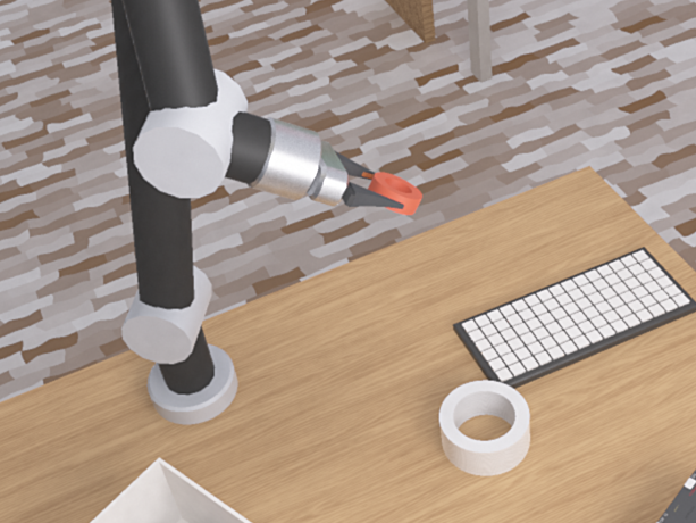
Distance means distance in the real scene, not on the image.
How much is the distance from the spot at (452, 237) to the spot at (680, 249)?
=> 1.11 metres
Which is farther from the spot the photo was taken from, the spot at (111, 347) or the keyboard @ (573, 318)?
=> the spot at (111, 347)
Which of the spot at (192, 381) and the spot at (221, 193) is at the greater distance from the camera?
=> the spot at (221, 193)
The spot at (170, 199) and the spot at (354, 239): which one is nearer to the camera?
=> the spot at (170, 199)
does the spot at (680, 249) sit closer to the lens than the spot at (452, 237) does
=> nope
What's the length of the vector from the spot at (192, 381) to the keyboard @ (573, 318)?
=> 0.51 metres
